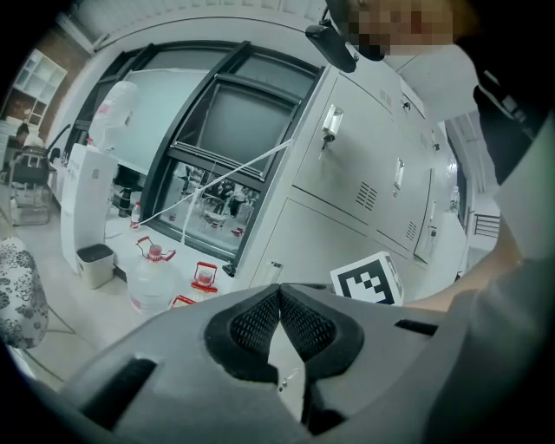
Looking through the camera, the surface at (355,189) is about thirty-two centimetres away.
Taking depth into account, the surface at (343,134) and the keyed handle at pixel (329,133) are five centimetres apart.
The estimated depth of the surface at (237,224) from the camera is one hundred twenty-four centimetres.
Measured point to point, the surface at (271,119) and the surface at (325,108) are ninety-six centimetres apart.
The vector from the surface at (355,189) to the surface at (221,162) has a length of ninety-four centimetres.
The direct distance between the surface at (319,104) and the surface at (237,224) works out to one hundred fifteen centimetres.
Checking the surface at (325,108) against the surface at (271,119), the farther from the camera turns out to be the surface at (271,119).
